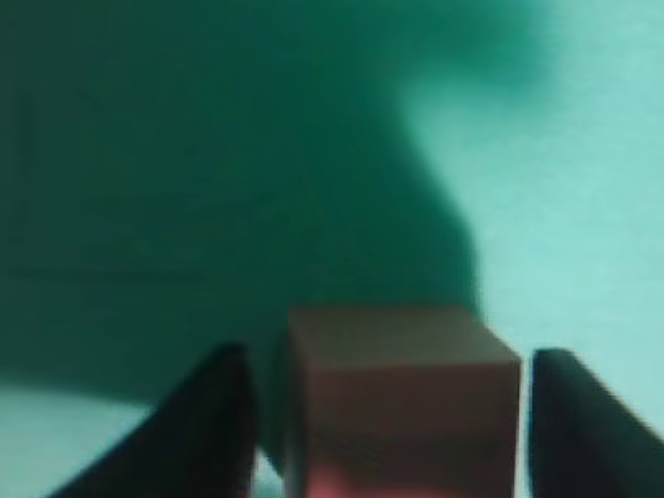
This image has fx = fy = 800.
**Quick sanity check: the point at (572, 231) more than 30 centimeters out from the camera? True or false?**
False.

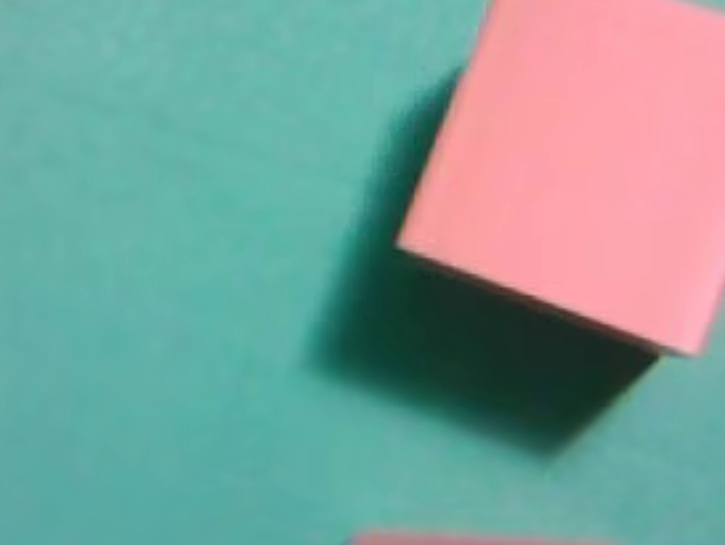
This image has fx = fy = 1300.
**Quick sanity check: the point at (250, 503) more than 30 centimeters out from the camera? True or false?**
False.

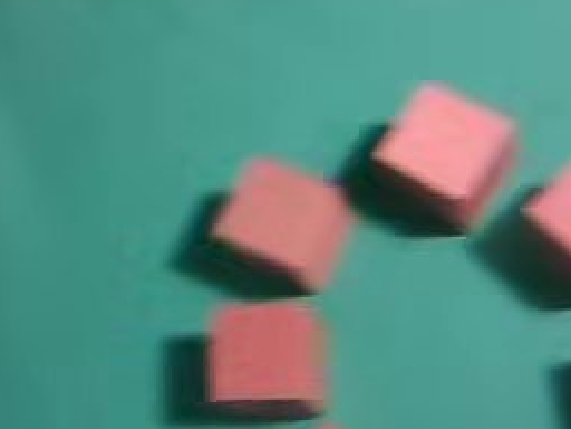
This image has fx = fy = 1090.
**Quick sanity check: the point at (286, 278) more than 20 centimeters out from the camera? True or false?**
True.

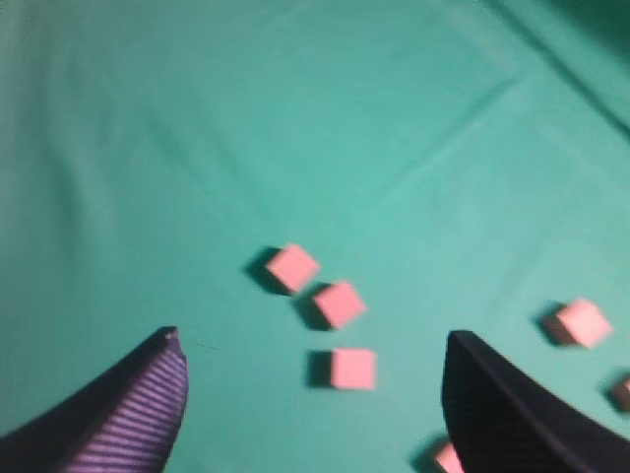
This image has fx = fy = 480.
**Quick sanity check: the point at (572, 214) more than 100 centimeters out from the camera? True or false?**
False.

